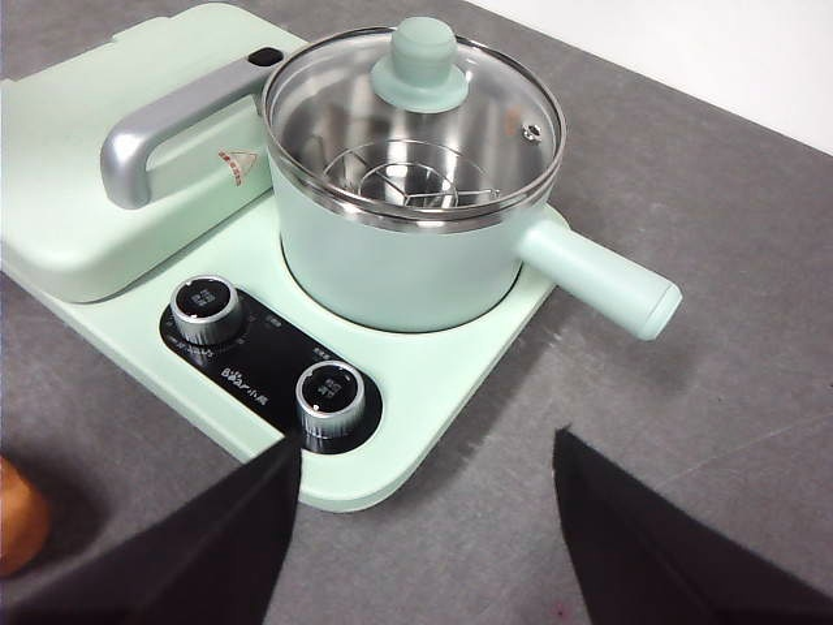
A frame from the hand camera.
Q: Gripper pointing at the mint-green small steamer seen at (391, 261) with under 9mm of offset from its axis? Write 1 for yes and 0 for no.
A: 0
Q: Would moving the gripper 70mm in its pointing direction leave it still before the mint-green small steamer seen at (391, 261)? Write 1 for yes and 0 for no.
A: 1
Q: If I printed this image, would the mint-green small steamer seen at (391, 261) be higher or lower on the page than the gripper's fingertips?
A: higher
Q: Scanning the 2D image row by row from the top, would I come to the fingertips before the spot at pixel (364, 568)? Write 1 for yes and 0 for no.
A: 1
